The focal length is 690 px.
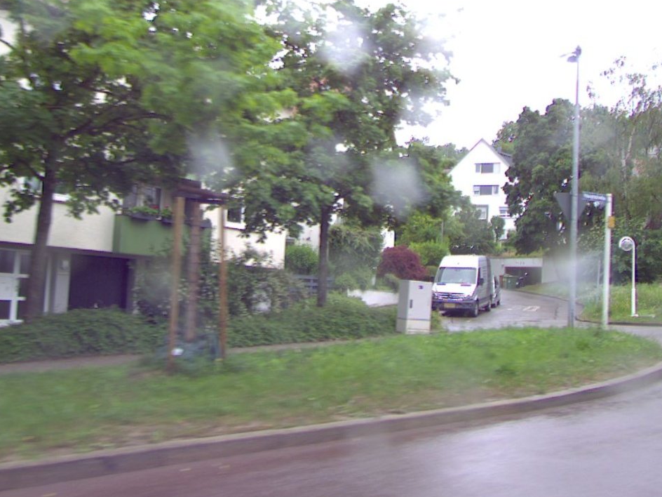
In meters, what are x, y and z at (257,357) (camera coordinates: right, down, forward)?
(-0.86, 1.20, 7.89)

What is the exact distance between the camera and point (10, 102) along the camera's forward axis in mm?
10246

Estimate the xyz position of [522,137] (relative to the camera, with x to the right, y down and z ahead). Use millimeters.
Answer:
(15570, -8848, 59699)

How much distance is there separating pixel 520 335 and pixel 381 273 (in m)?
24.4

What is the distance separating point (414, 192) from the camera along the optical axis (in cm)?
1680

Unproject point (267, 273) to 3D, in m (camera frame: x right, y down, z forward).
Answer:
(-1.42, 0.52, 15.07)

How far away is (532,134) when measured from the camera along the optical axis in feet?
207

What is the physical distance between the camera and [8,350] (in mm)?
10255

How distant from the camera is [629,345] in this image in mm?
10453

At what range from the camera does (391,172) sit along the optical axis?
49.3 feet

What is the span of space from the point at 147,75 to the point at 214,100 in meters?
0.90

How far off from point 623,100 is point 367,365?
4410cm

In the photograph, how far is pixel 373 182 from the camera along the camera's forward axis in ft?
53.5

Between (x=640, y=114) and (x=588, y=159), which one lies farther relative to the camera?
(x=588, y=159)

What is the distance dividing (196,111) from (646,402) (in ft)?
17.9

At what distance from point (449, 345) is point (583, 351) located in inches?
65.9

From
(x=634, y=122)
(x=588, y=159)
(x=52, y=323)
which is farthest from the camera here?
(x=588, y=159)

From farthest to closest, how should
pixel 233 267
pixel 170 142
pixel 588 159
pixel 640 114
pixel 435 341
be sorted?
pixel 588 159 > pixel 640 114 > pixel 233 267 > pixel 435 341 > pixel 170 142

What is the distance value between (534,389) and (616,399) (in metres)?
0.87

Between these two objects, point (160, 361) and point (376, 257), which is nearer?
point (160, 361)

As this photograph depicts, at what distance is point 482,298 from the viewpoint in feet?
113

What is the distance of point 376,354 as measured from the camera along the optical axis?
8446 mm

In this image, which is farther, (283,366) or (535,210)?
(535,210)
